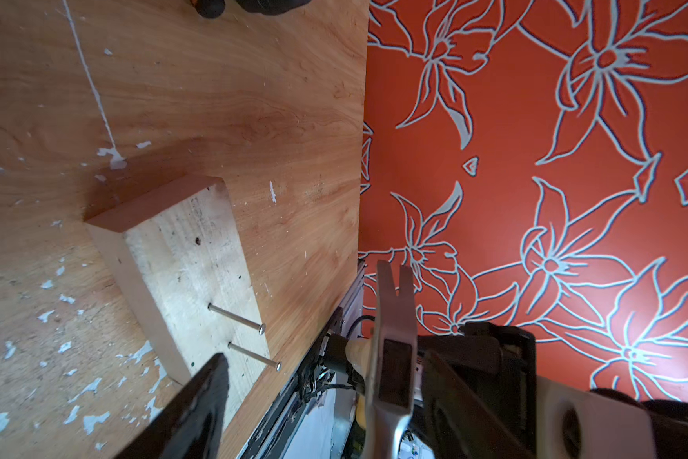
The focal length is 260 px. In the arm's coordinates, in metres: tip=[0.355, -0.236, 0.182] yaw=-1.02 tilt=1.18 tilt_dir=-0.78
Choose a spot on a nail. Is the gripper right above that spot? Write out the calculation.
Nail: at (235, 317)
Going straight down, the gripper lands at: (73, 280)
Gap right in the image ~ 0.059 m
Gap up in the image ~ -0.043 m
Image right, in the arm's axes = (cos(yaw), sin(yaw)) = (cos(-1.02), sin(-1.02)) = (0.523, -0.852)
Image up, in the arm's axes = (-sin(yaw), cos(yaw)) = (0.852, 0.523)
Move = gap right * image right + gap up * image up = 0.059 * (0.523, -0.852) + (-0.043) * (0.852, 0.523) = (-0.006, -0.073) m
Target = tip + move = (0.355, -0.236) + (-0.006, -0.073) = (0.349, -0.309) m
Distance to move = sqrt((-0.006)**2 + (-0.073)**2) = 0.073 m
Lined up (within 0.02 m)? 0.073 >= 0.02, so no
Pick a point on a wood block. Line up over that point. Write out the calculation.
Wood block: at (167, 239)
Going straight down, the gripper lands at: (73, 280)
Gap right in the image ~ 0.033 m
Gap up in the image ~ 0.018 m
Image right, in the arm's axes = (cos(yaw), sin(yaw)) = (cos(-1.02), sin(-1.02)) = (0.523, -0.852)
Image up, in the arm's axes = (-sin(yaw), cos(yaw)) = (0.852, 0.523)
Move = gap right * image right + gap up * image up = 0.033 * (0.523, -0.852) + 0.018 * (0.852, 0.523) = (0.033, -0.019) m
Target = tip + move = (0.355, -0.236) + (0.033, -0.019) = (0.388, -0.255) m
Distance to move = sqrt(0.033**2 + (-0.019)**2) = 0.038 m
Lined up to begin with (within 0.02 m)? 0.038 >= 0.02, so no
